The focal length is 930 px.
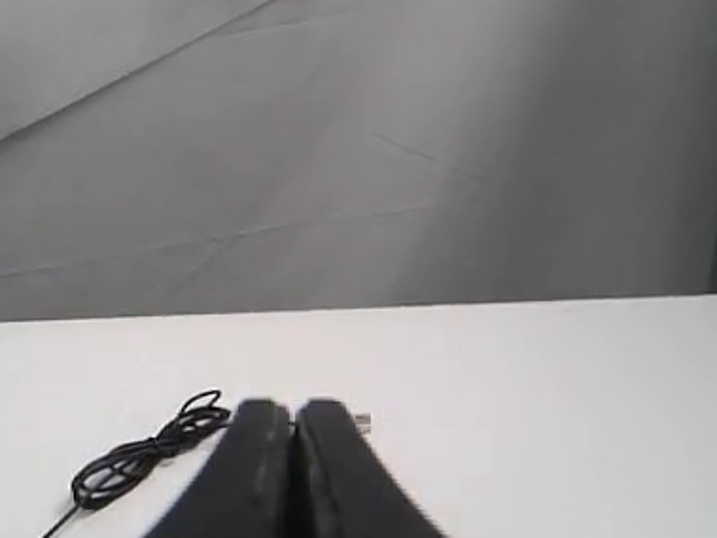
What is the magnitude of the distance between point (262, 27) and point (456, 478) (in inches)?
25.73

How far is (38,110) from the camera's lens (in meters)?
1.052

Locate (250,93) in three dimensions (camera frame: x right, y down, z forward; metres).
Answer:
(-0.124, -0.202, 1.067)

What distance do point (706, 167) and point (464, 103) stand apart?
0.309m

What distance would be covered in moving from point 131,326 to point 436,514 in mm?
304

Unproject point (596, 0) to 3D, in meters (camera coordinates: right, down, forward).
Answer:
(0.263, -0.298, 1.065)

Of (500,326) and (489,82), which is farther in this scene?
(489,82)

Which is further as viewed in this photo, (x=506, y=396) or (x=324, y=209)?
(x=324, y=209)

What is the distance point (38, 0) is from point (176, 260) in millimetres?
347

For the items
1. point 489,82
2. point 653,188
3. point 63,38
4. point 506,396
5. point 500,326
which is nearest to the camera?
point 506,396

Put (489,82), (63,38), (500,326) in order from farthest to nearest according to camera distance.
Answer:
(489,82) > (63,38) > (500,326)

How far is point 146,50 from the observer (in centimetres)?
103.2

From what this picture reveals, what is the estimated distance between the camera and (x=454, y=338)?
679mm

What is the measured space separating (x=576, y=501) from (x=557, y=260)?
70.6 centimetres

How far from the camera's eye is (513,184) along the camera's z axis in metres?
1.148

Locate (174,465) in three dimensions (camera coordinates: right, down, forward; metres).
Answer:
(-0.108, 0.115, 0.545)

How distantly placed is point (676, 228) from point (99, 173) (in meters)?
0.710

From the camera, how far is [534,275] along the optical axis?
3.939 ft

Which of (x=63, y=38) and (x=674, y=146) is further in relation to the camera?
(x=674, y=146)

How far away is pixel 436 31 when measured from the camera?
1.057 m

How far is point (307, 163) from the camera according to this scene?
3.653 feet

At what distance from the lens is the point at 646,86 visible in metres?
1.115

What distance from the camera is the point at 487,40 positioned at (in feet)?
3.507
